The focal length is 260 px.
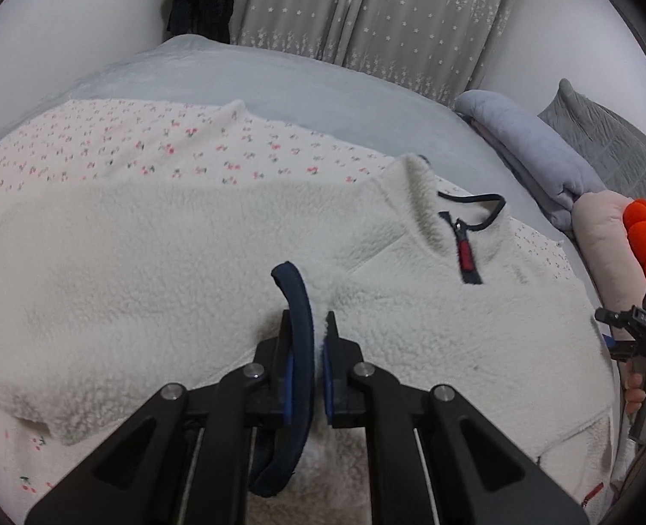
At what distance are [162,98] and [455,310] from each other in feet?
2.033

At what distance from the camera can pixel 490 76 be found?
133.3 cm

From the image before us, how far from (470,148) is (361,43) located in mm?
1499

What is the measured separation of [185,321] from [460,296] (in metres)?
0.212

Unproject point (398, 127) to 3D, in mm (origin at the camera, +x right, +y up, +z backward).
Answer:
(170, 294, -508)

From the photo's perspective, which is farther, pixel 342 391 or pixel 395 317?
pixel 395 317

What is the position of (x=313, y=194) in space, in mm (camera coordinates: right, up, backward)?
(-8, 62, -236)

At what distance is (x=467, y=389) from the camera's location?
14.5 centimetres

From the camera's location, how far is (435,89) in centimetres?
155.2

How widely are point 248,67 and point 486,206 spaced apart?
74.1cm

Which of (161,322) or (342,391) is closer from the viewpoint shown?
(342,391)

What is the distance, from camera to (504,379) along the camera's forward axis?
0.157 m

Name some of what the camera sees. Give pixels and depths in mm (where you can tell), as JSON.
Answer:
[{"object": "navy-edged sleeve cuff", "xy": [299, 300], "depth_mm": 110}, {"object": "grey rolled blanket", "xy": [533, 154]}, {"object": "cherry-print blanket", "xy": [147, 150]}, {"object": "orange plush", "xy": [644, 231]}, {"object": "pink pillow", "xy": [606, 248]}, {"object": "cream fleece pullover", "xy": [156, 257], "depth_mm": 159}]

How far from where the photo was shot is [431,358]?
0.510ft

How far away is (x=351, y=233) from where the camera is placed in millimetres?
214

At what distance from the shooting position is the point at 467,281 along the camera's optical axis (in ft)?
0.761

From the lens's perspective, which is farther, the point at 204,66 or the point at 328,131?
the point at 204,66

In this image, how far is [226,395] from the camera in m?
0.070
